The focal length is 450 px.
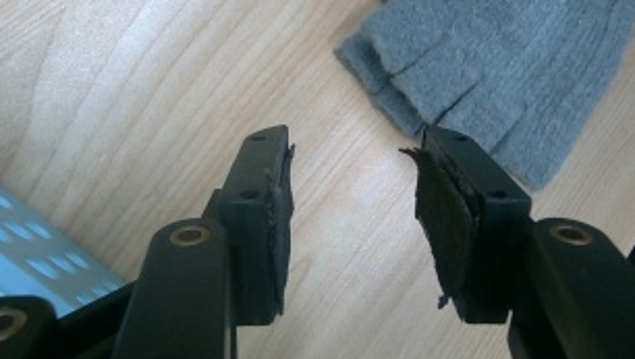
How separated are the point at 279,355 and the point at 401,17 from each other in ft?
0.473

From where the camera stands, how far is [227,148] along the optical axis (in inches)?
7.06

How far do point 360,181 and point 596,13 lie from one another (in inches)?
5.31

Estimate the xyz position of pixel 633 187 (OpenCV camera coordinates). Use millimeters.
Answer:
(157, 4, 219)

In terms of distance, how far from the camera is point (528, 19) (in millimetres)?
193

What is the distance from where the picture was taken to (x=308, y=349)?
0.181 meters

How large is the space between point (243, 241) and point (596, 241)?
0.059 meters

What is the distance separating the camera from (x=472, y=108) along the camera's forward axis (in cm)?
18.9

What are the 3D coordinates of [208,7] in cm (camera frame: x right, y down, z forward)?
(-4.4, -7.0, 18.2)

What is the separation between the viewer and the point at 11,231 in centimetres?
12.3

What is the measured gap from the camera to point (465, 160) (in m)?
0.090

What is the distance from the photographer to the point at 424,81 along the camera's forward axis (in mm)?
184

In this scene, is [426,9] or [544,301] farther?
[426,9]

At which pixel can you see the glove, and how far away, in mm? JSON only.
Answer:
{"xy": [509, 38], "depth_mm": 192}

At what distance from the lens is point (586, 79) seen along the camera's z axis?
0.198 metres

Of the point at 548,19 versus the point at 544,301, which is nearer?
the point at 544,301

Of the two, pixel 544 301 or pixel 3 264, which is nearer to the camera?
pixel 544 301

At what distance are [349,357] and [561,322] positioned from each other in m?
0.135
